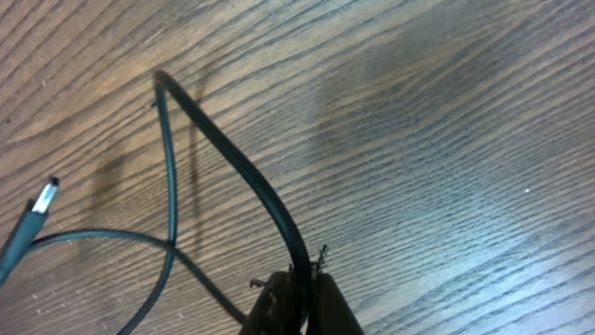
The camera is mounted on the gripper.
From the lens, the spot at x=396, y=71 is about 0.170 metres away.
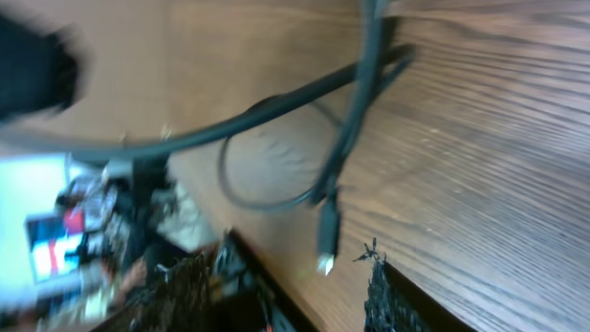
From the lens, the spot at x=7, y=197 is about 2.422 metres away.
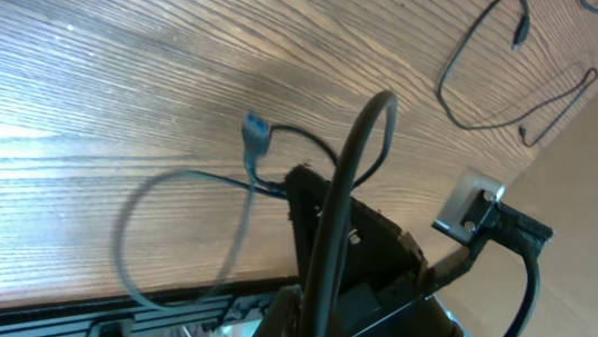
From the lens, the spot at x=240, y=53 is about 0.299 metres away.
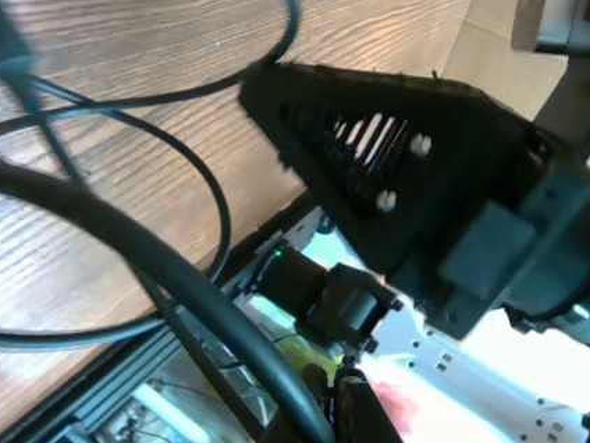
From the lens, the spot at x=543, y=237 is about 0.118 metres away.
